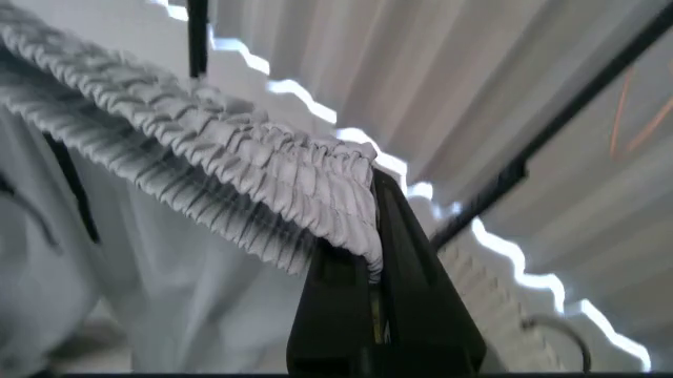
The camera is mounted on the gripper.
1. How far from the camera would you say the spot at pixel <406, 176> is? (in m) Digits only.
1.464
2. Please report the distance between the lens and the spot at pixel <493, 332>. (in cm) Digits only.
78.6
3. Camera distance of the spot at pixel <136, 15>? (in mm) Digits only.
1634
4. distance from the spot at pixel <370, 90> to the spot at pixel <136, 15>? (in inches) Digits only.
48.2
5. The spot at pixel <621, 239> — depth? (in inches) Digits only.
43.8
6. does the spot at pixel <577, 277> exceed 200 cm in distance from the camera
No
